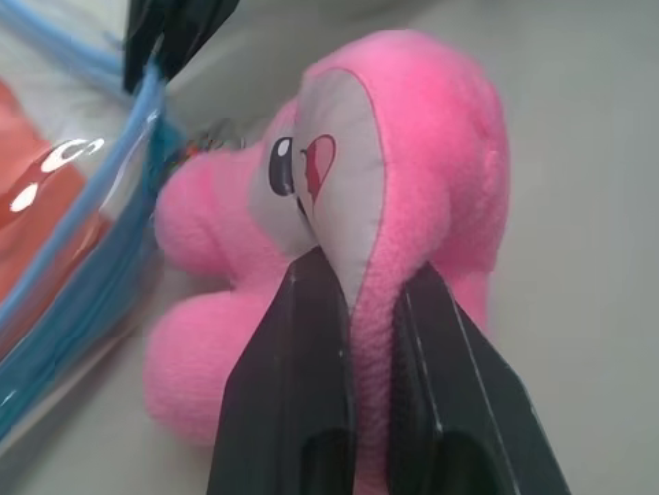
1. Of point <17, 61> and point <441, 365>, which is a longer way from the camera? Answer in a sentence.
I think point <17, 61>.
2. Out of point <328, 243> and point <188, 163>, which one is the farther away? Answer in a sentence.
The more distant is point <188, 163>.
3. depth of point <443, 364>
I need it in centimeters. Tell me briefly.
Depth: 6.3 cm.
4. Estimate how far from the lens point <419, 239> is. I need it in centimeters. Tell me briefly.
Looks like 7.3 cm.
5. What's the z-distance of point <363, 0> from the camera? I need it in centimeters. Tell me briefly.
About 21.7 cm from the camera.
6. Find the real distance, not the image one, between point <363, 0> and point <419, 239>. I need it in centimeters. Tell me briefly.
Estimated: 17.5 cm.
